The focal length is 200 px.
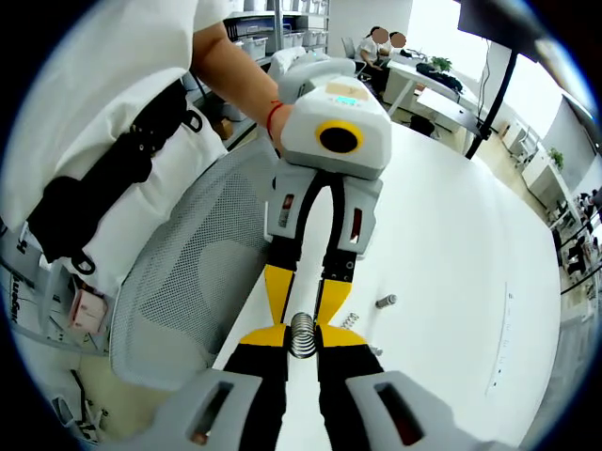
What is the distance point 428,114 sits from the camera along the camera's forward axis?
200.9 cm

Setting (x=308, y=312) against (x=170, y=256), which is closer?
(x=170, y=256)

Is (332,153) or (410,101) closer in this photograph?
(332,153)

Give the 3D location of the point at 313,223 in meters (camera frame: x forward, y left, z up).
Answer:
(0.375, -0.018, 0.019)

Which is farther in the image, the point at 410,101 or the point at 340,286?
the point at 410,101

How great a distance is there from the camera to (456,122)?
1.629ft

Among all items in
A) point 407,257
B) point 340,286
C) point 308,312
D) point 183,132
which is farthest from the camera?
point 407,257

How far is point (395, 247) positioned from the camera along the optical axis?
13.79 inches

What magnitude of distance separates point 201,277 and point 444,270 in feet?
1.467

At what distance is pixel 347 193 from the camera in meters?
0.148

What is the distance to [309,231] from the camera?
1.203 ft

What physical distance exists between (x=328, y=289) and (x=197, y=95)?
1.382 m

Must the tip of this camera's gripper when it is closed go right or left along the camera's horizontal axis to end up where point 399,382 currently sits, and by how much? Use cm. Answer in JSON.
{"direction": "right", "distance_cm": 2.8}

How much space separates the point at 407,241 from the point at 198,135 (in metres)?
0.400

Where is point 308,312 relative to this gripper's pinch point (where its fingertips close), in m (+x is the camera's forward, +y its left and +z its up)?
(0.172, -0.002, -0.064)

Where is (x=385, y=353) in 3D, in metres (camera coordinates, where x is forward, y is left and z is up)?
(0.260, -0.131, -0.196)

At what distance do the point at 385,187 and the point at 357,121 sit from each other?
0.367 m

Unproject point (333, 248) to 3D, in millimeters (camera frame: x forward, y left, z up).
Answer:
(144, -21, -11)

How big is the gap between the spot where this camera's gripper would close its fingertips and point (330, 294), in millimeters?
26

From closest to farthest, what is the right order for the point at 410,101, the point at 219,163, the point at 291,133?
the point at 291,133 → the point at 219,163 → the point at 410,101

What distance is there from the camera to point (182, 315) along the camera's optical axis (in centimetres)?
23.9

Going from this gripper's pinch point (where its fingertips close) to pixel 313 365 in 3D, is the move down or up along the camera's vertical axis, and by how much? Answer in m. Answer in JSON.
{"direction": "down", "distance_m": 0.140}

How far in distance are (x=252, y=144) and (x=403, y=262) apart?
33.6 cm

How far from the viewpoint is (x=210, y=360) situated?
268 millimetres

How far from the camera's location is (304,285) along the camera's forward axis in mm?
319

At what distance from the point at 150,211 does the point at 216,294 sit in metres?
0.181

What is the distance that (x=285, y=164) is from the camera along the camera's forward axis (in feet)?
0.503
